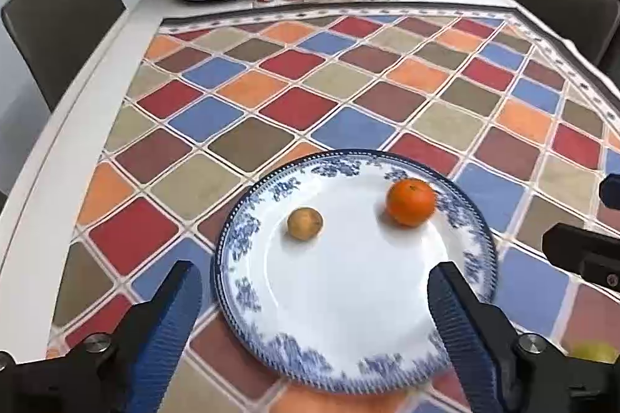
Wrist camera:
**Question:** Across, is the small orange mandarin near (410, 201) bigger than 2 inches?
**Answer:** No

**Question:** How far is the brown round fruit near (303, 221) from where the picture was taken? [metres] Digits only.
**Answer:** 0.296

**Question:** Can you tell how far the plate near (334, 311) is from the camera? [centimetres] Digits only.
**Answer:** 26.2

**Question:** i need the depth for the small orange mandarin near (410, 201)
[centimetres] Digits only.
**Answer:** 29.9

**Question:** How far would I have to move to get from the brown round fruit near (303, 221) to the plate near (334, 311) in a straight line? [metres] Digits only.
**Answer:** 0.074

